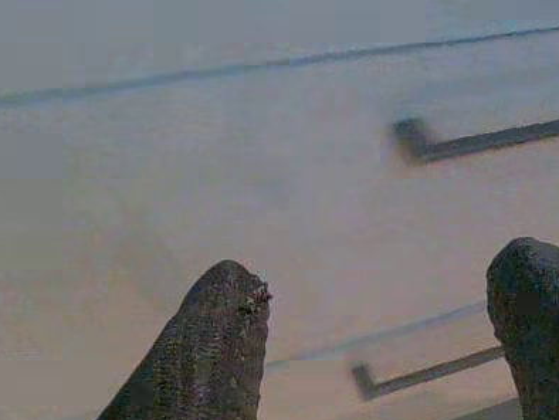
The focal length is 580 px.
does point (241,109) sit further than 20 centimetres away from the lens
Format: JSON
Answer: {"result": true}
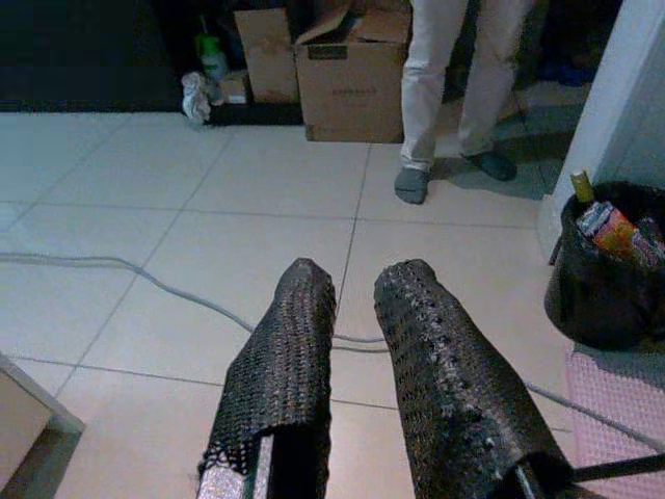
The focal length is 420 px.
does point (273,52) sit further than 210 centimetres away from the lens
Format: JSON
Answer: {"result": false}
